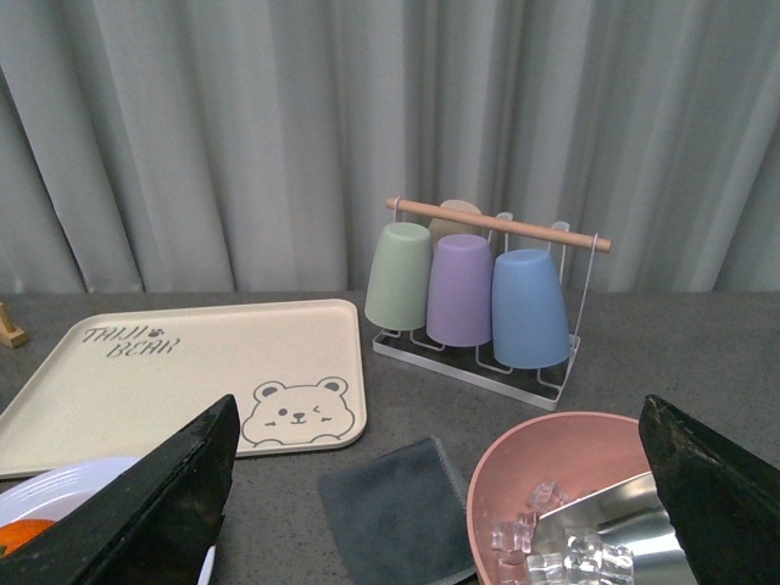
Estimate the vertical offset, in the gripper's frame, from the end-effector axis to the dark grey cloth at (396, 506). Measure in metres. Move the gripper 0.29 metres down.
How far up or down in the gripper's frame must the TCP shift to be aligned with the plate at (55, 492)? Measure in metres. For the arm to point straight at the plate at (55, 492), its up/down shift in the tool frame is 0.28 metres down.
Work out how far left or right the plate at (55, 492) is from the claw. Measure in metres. Best guess: 0.29 metres to the left.
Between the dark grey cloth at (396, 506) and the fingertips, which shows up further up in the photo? The fingertips are further up in the photo.
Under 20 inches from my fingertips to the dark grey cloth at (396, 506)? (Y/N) Y.
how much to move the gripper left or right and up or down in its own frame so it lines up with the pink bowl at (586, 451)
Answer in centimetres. Move 15 centimetres to the right and 23 centimetres down.
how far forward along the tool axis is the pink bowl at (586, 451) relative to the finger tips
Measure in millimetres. 199 millimetres forward.
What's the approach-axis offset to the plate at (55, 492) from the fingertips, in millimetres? 192 millimetres or so.
